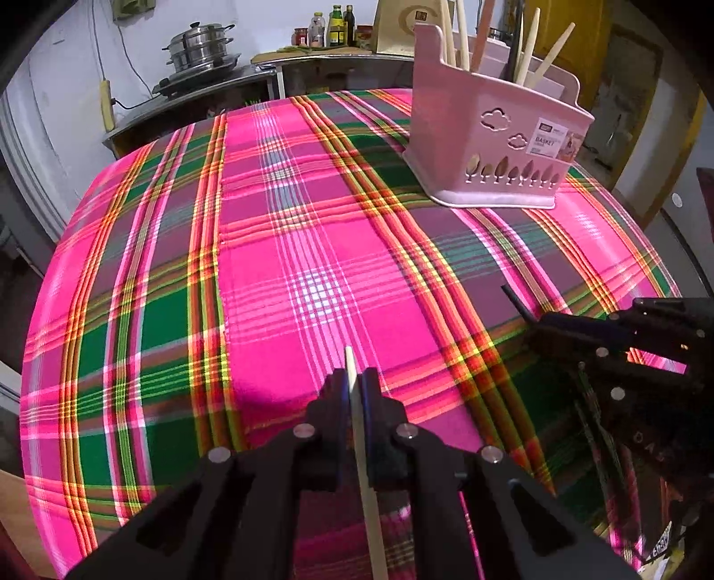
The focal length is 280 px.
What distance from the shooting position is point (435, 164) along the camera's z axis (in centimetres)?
18.6

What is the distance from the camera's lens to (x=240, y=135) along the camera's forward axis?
0.277 meters

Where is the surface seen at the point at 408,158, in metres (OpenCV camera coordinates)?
(0.052, -0.141, 0.230)

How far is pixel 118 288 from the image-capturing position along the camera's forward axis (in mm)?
154

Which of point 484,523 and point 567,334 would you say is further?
point 567,334

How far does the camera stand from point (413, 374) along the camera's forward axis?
12.8cm

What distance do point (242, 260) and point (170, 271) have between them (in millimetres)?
58

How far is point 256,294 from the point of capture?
151 millimetres

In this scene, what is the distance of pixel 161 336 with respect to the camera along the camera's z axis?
13.5cm

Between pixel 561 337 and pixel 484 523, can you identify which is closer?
pixel 484 523

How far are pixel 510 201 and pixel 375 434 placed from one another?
220mm

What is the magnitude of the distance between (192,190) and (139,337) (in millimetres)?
154

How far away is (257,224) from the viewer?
0.182 m

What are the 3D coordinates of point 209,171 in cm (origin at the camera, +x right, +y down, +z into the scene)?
(-14.8, -13.8, 22.9)

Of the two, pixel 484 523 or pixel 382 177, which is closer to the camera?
pixel 484 523

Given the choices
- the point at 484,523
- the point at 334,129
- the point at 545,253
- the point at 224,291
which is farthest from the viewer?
the point at 334,129

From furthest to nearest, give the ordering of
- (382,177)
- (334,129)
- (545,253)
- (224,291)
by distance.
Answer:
(334,129) > (382,177) > (545,253) > (224,291)

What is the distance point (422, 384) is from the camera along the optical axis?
125 mm

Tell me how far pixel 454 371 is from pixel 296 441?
88mm

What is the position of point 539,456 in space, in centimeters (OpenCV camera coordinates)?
(9.7, 7.8, 10.2)

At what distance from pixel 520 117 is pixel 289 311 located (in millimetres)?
201

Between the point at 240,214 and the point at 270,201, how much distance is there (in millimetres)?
26

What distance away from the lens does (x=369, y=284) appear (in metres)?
0.155
